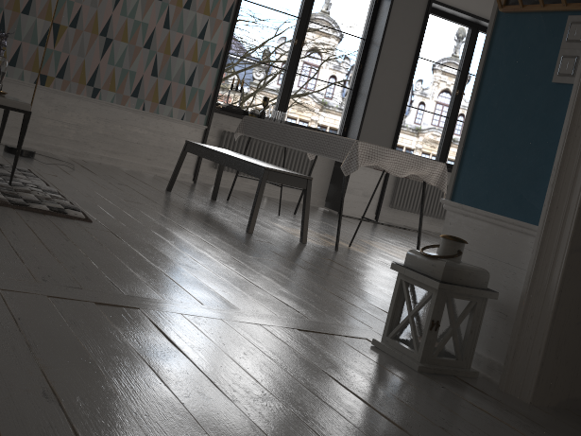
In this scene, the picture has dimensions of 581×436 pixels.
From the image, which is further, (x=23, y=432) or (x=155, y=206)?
(x=155, y=206)

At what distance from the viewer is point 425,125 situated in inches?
1887

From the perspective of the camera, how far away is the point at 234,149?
8881mm

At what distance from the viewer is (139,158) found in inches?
323

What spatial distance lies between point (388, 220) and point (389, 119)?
1.29 m

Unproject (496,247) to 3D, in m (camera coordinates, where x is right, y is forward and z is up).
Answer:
(0.79, 3.27, -0.11)

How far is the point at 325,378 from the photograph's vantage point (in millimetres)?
2625

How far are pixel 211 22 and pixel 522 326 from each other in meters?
5.96

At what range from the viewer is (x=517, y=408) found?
9.48ft

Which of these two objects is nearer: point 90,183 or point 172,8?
point 90,183

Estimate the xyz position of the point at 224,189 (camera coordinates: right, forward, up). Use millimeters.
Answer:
(-688, 8687, 297)

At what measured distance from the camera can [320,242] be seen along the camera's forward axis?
6.17 meters

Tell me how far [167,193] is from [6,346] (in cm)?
476

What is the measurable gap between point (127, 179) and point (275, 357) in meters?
4.70

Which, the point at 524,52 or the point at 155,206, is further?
the point at 155,206

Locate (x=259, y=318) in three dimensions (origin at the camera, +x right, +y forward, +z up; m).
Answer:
(-0.12, 3.20, -0.37)

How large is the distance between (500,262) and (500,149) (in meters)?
0.45

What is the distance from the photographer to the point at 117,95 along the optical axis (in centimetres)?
798

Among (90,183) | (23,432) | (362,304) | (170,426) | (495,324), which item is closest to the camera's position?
(23,432)

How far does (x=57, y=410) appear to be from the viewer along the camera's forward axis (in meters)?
1.82

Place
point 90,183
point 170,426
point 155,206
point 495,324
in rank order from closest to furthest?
point 170,426 → point 495,324 → point 155,206 → point 90,183

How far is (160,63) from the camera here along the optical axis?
8118mm

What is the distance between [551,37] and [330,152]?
2.98 metres
